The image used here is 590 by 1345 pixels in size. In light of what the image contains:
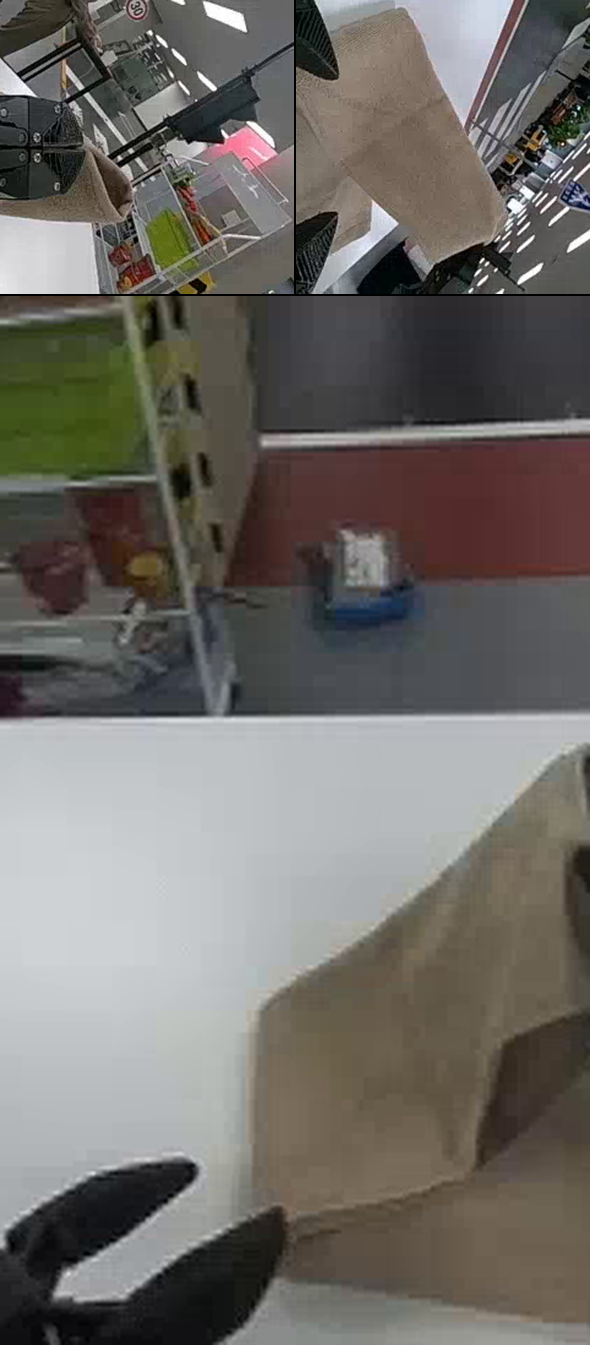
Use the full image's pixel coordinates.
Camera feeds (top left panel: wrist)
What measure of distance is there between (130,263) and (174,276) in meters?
0.29

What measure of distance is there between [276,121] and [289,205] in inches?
120.80

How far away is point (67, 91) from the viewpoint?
4730mm

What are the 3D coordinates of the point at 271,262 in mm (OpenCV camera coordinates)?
(1013, 944, 2070)

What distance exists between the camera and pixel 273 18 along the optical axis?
128.10 inches

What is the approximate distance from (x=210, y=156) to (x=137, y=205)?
1.03 meters

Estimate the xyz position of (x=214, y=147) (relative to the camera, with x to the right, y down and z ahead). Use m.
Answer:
(0.745, 0.006, 2.848)

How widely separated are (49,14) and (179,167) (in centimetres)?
136.6

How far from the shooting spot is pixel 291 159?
2248mm

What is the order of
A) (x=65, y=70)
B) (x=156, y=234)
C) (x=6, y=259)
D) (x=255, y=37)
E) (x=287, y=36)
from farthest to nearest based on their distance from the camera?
(x=65, y=70), (x=255, y=37), (x=287, y=36), (x=156, y=234), (x=6, y=259)

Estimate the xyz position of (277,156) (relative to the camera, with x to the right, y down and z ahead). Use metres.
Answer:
(1.205, 0.085, 2.346)

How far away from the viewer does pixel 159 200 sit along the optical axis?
2.15 metres

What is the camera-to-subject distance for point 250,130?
291.3 cm

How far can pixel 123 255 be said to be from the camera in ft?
5.42

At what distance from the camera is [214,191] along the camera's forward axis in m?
2.44

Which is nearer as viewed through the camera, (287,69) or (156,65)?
(287,69)

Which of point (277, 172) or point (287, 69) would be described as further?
point (287, 69)

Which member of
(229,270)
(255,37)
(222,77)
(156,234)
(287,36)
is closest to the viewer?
(156,234)

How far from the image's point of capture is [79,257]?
0.56m

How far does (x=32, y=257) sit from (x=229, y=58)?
5.52 m

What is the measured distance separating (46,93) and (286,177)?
3141 millimetres

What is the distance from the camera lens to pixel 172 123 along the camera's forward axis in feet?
7.27

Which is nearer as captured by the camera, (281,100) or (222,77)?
(281,100)
